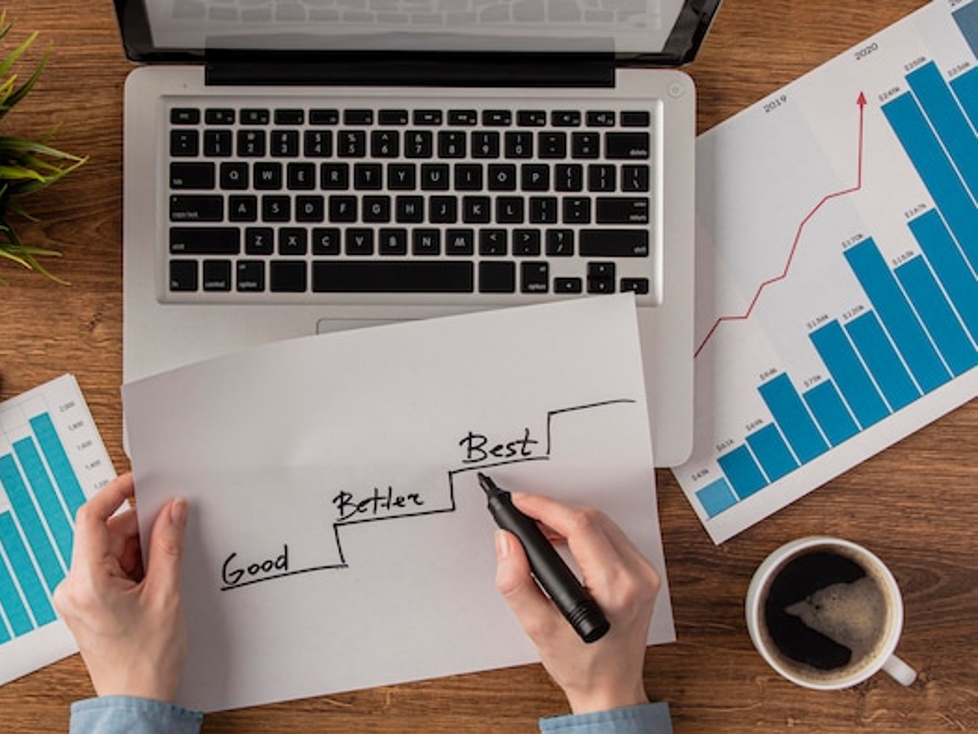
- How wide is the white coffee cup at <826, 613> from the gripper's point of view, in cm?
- 8.6 cm
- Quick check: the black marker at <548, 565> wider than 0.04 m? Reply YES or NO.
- NO
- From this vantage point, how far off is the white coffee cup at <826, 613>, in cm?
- 96.6 cm
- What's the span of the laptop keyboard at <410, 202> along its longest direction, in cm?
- 27.6 cm
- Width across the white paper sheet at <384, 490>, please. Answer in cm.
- 28.1 cm
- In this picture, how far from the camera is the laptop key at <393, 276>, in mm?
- 955 mm
